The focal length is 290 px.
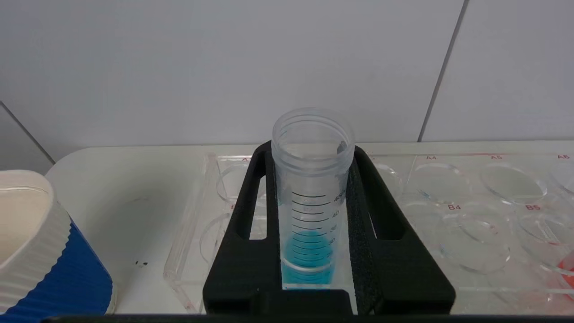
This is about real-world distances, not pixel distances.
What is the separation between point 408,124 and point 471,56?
0.074 meters

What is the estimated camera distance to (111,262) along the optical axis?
0.225 metres

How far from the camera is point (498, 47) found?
22.4cm

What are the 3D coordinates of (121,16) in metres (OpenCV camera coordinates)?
(-0.122, -0.107, 0.215)

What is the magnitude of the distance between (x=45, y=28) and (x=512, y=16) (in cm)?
35.2

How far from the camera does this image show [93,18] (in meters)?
0.216

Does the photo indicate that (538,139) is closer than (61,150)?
Yes

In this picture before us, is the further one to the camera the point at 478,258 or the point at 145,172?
the point at 145,172

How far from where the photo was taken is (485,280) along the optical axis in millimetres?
169

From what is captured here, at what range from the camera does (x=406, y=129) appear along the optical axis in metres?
0.282

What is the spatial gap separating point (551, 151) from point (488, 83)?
0.113 metres

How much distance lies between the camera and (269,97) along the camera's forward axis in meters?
0.260

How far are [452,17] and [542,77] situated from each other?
0.350 feet

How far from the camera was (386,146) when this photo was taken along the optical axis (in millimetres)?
288

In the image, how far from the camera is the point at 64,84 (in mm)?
256

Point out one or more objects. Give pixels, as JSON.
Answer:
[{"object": "blue tube", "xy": [310, 197]}]

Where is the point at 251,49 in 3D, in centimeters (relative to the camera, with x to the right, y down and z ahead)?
(-2.6, -8.8, 23.0)

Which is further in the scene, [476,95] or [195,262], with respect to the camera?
[476,95]
